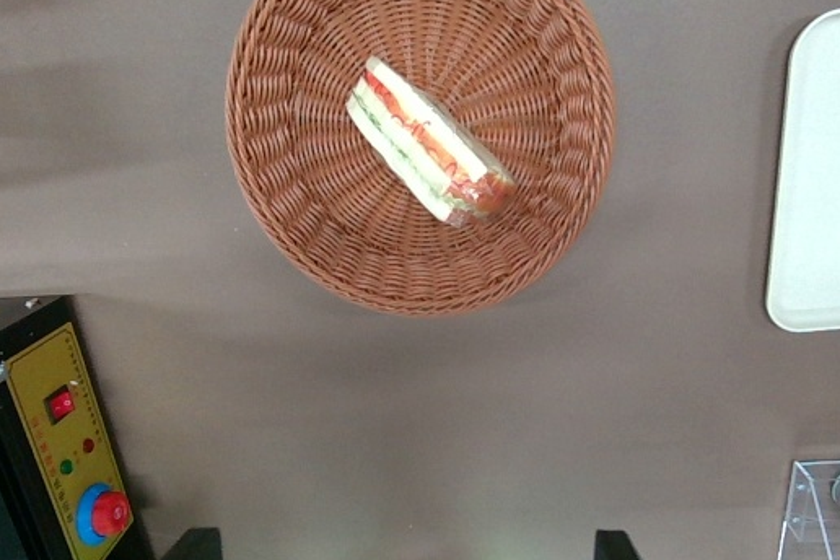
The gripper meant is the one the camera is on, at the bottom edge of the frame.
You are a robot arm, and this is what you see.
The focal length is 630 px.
The distance between the lens and the round woven basket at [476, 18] is 47.6 centimetres.
In the plane perpendicular to the gripper's axis, the tool must move to align with the round woven basket by 2.6 centimetres to the right and 23.8 centimetres up.
